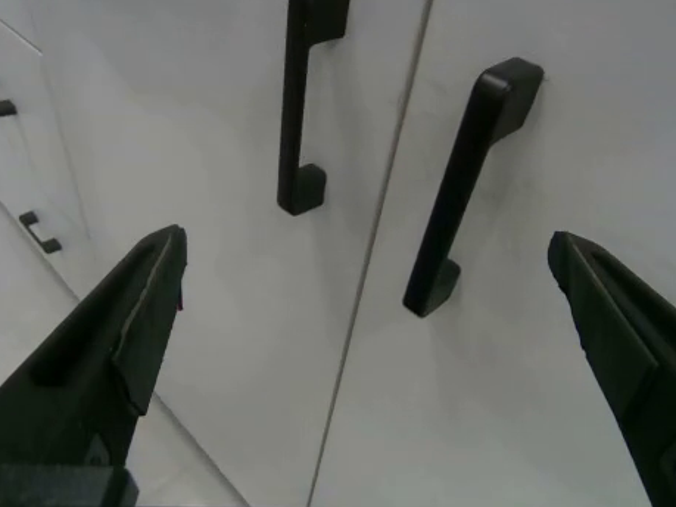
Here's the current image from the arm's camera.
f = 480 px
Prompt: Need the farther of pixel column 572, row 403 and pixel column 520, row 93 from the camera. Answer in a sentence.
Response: It would be pixel column 572, row 403.

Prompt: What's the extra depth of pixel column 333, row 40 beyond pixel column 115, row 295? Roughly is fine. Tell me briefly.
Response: 9 centimeters more distance.

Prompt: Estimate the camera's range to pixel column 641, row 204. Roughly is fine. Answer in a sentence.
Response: It's roughly 13 centimeters from the lens.

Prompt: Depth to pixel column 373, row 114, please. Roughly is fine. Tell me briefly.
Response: About 19 centimeters.

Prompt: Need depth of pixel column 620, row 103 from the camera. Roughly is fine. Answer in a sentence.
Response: I'd say 13 centimeters.

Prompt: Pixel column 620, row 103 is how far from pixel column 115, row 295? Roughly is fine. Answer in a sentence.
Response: The distance is about 13 centimeters.

